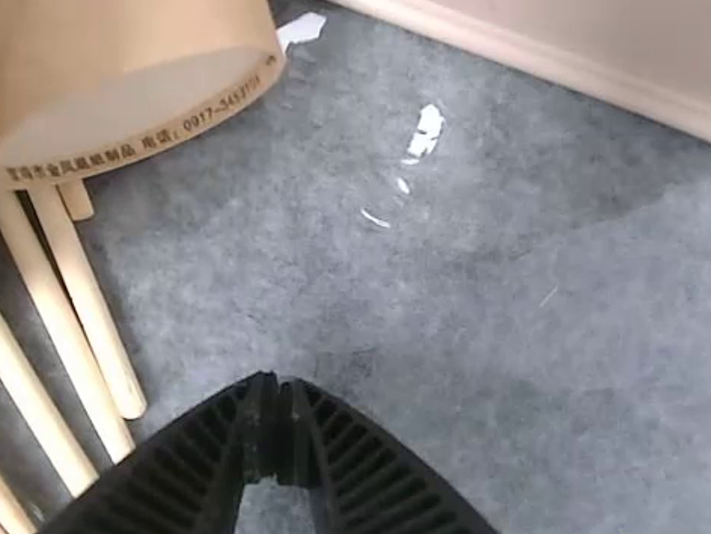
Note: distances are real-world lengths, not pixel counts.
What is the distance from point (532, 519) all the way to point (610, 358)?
37 millimetres

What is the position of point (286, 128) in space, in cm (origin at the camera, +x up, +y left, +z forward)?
(2.9, 1.5, 14.4)

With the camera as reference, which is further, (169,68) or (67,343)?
(67,343)

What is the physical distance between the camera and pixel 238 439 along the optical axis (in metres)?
0.112

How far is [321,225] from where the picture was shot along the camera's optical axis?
0.142m

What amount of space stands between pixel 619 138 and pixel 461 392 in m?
0.065

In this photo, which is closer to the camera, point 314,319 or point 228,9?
point 228,9

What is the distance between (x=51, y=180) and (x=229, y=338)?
4.5 cm

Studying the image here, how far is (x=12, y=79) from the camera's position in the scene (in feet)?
0.289

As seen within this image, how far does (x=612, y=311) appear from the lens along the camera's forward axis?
5.69 inches

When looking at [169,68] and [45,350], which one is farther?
[45,350]

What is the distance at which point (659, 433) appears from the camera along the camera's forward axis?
142 millimetres

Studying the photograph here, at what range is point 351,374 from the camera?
13.8 centimetres

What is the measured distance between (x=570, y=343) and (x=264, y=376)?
0.064 meters

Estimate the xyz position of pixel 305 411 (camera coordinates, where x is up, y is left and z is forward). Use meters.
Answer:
(-0.025, 0.009, 0.117)

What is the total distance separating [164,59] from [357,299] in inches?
2.61

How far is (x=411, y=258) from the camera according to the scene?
14.3cm

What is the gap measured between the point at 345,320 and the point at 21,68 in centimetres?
7.6

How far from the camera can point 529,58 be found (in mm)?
146

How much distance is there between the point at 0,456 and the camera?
131 millimetres

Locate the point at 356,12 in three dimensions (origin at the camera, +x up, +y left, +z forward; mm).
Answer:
(55, 0, 149)
